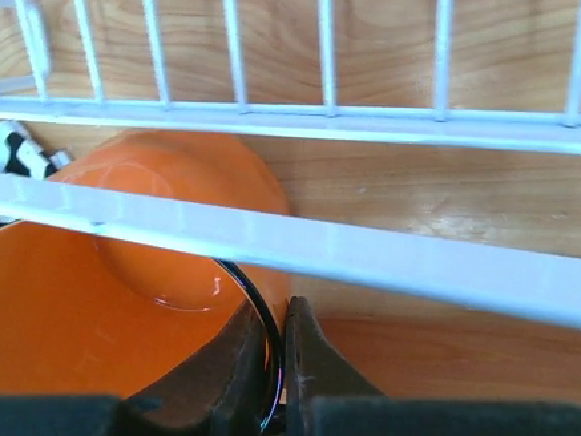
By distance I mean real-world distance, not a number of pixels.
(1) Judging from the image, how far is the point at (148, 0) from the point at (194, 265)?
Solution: 10.0 cm
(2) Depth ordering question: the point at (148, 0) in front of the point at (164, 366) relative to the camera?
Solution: no
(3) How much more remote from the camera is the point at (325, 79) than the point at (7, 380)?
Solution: 3.0 cm
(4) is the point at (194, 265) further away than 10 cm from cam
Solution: yes
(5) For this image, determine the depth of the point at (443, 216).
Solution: 17.3 cm
